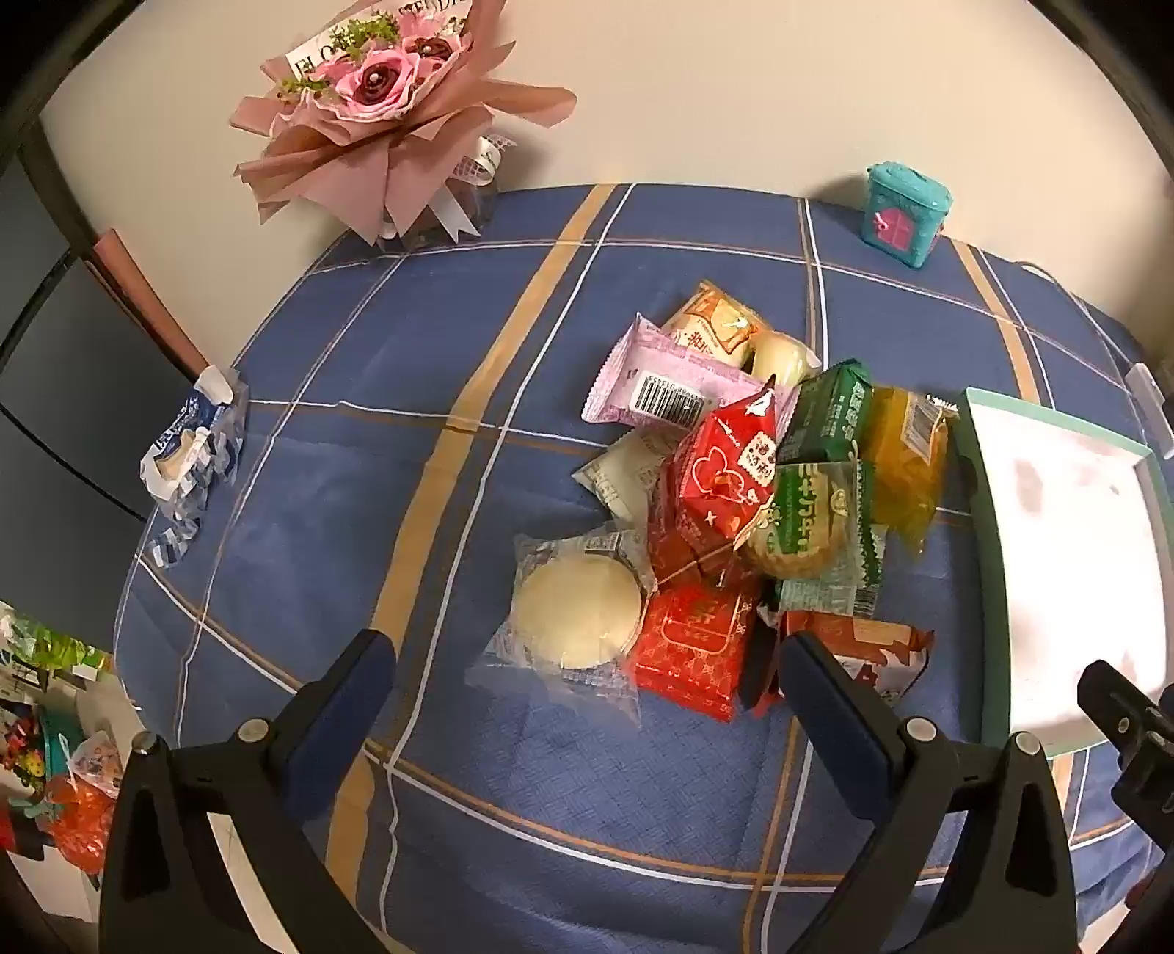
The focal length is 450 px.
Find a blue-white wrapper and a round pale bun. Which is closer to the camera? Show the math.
Blue-white wrapper: at (202, 445), depth ≈ 28.0 cm
Round pale bun: at (577, 610), depth ≈ 18.6 cm
Depths: 18.6 < 28.0
Answer: round pale bun
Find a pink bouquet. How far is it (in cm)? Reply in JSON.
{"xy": [376, 144], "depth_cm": 27.1}
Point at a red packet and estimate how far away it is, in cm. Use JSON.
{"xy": [690, 643], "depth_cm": 19.8}
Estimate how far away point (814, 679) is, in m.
0.081
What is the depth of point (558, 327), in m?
0.324
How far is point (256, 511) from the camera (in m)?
0.298
